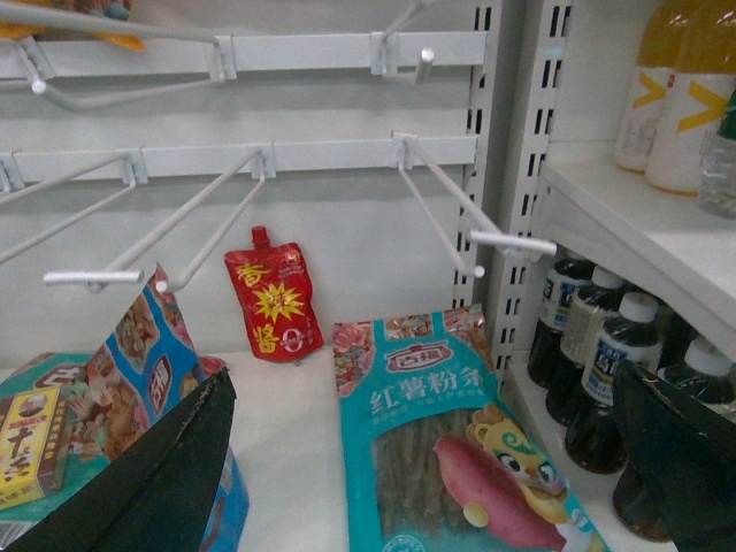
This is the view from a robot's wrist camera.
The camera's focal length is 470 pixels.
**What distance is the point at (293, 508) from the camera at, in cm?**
Somewhere near 41.9 centimetres.

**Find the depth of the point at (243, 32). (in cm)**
About 42.6 centimetres from the camera.

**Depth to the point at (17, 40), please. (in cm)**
Close to 39.9 centimetres.

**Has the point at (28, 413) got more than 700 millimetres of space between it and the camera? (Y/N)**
N

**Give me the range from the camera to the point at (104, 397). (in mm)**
It's about 261 millimetres away.

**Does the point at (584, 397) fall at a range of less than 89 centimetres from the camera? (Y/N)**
Y

